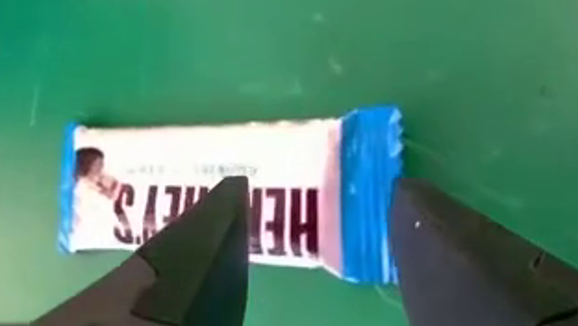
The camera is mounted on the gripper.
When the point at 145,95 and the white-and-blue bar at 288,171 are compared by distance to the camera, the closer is the white-and-blue bar at 288,171.
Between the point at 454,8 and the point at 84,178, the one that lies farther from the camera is the point at 84,178.
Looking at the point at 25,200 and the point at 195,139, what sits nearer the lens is the point at 195,139.
